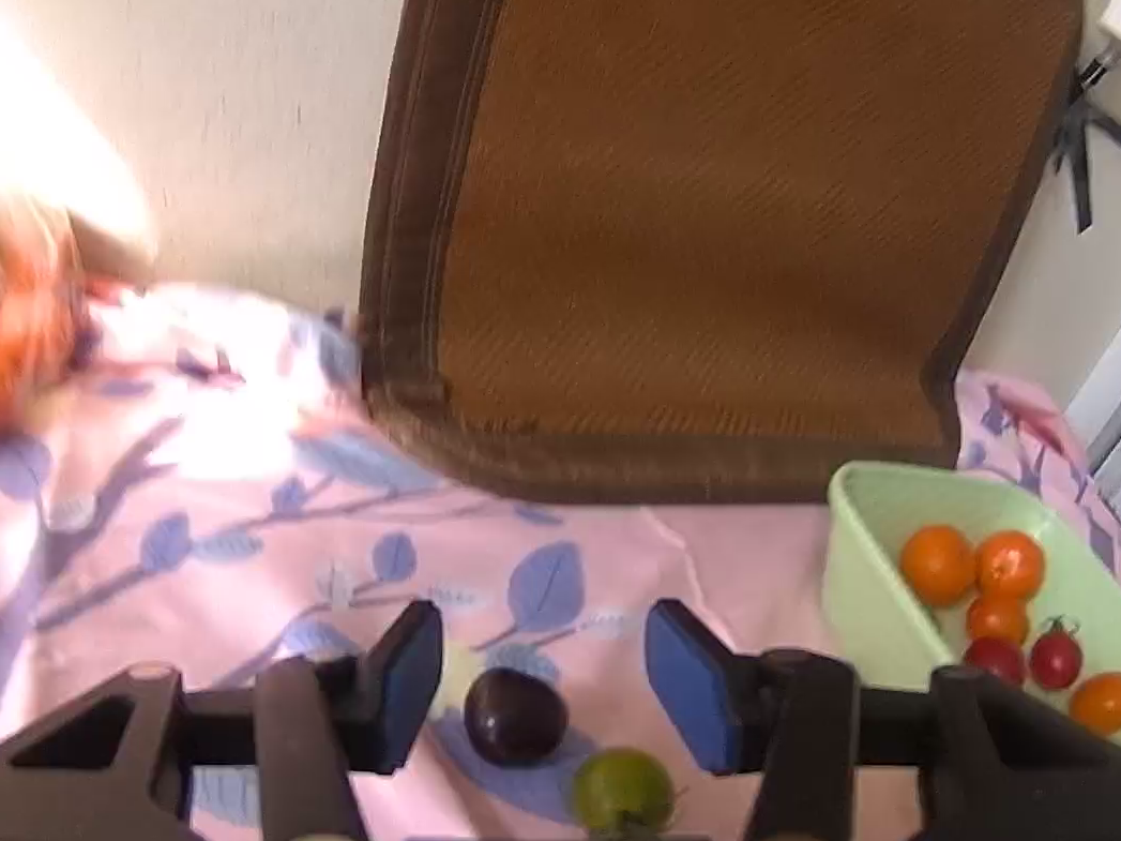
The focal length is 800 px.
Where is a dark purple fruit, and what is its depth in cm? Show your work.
Pixel: (516, 719)
Endpoints: (466, 696), (560, 743)
Size in the image = √((560 - 466)² + (743 - 696)²) = 105 px
True size ≈ 2.9 cm
Distance = focal length × true size / size in the image = 800 × 2.9 / 105 = 22.1 cm
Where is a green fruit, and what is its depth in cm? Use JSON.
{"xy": [623, 792], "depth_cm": 19.5}
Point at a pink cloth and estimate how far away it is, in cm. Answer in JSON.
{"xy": [207, 507], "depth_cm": 25.6}
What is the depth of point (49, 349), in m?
0.263
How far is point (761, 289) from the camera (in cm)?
40.1
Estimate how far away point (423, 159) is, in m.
0.315
